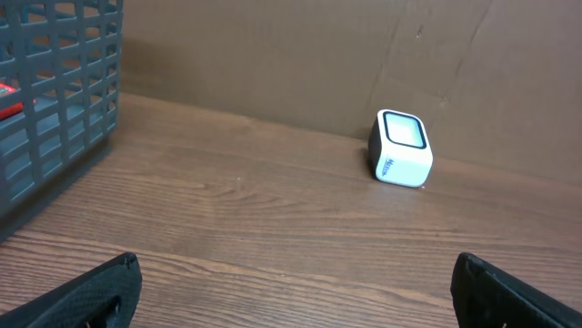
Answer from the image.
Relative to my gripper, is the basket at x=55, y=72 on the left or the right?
left

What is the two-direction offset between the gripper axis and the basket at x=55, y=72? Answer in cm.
20.4 left and 3.3 up

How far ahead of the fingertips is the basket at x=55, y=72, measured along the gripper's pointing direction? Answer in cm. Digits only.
19.0

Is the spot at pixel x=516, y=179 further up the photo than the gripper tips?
yes

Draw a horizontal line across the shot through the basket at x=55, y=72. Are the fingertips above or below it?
below

